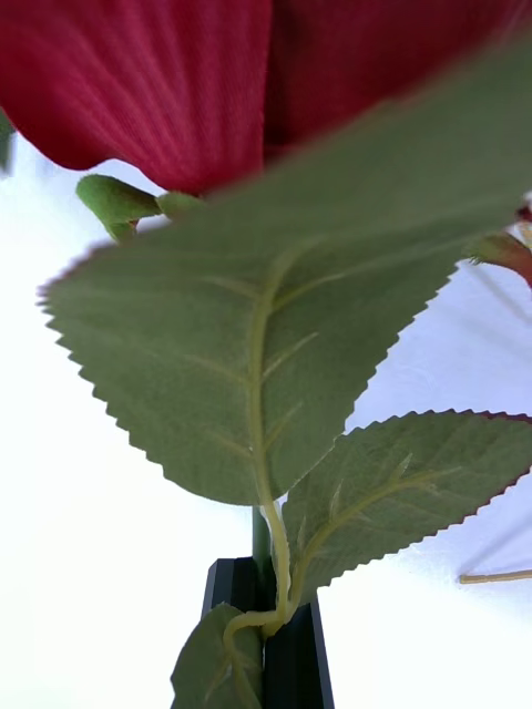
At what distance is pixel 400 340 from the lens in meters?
0.156

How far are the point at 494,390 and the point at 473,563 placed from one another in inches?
2.88

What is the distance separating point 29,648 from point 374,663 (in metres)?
0.141

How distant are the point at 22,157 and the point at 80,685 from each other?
0.663ft

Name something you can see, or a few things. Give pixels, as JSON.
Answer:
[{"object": "bloom", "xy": [166, 78]}, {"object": "stem", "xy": [263, 543]}]

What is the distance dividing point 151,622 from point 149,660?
19mm

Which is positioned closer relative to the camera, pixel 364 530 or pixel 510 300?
pixel 364 530

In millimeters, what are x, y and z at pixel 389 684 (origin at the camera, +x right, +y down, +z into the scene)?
(54, 142, 184)

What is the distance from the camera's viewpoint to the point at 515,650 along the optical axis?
185 mm

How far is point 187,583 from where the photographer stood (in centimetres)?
17.0

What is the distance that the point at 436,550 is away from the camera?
17.3 cm

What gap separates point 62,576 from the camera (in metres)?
0.166

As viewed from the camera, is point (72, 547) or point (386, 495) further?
point (72, 547)

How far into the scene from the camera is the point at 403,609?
0.583 ft

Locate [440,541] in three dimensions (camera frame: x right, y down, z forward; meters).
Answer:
(0.071, 0.075, 0.172)

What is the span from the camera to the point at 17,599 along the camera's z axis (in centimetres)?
16.7

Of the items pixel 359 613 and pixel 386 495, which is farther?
pixel 359 613

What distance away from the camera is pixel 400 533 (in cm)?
9.2
